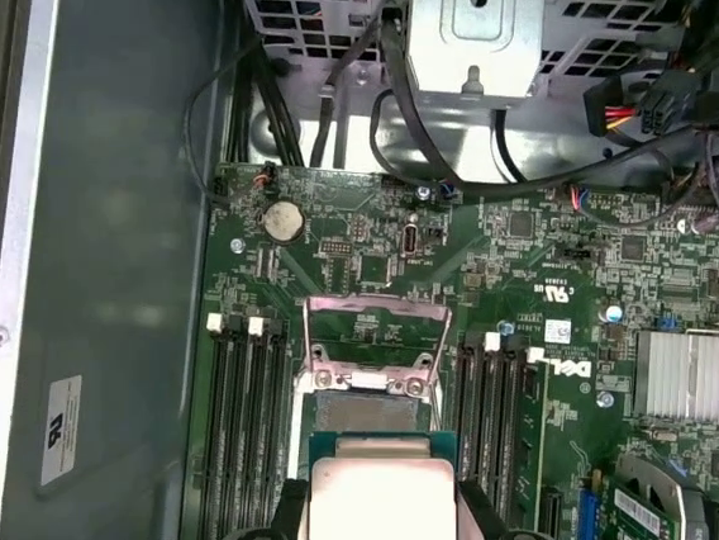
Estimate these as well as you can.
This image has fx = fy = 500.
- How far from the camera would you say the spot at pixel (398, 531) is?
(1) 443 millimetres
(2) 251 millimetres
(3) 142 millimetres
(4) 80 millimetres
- 3
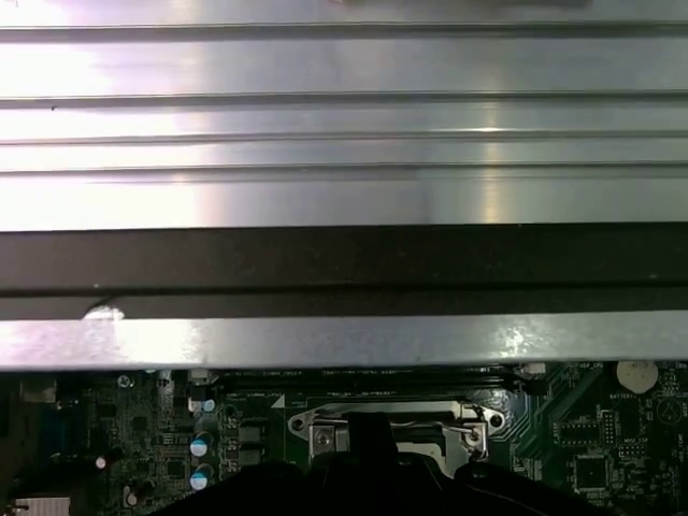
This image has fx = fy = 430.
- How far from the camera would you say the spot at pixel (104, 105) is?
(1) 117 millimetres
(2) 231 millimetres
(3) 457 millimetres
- 2
